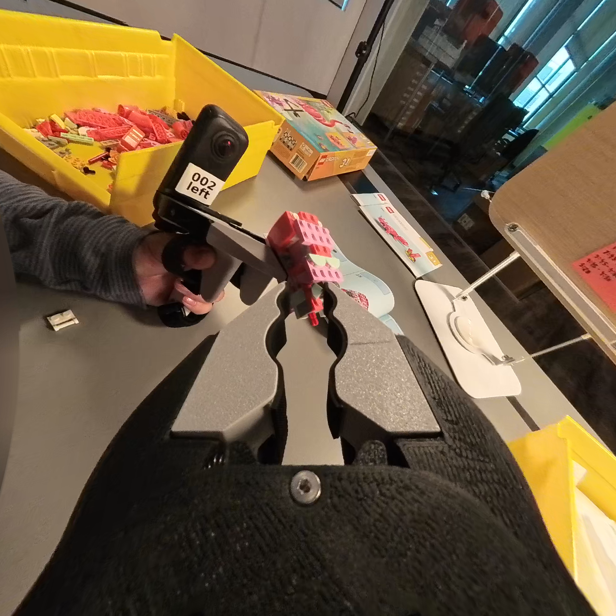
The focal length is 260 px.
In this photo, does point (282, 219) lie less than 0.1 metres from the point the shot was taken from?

Nope.

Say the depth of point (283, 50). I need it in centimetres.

261.6 centimetres.

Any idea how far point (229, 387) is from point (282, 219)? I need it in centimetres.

Estimated: 11.7 centimetres.

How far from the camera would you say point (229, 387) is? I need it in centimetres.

7.5 centimetres from the camera.

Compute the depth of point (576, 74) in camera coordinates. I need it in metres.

The depth is 3.970 metres.

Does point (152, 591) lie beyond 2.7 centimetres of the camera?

Yep.

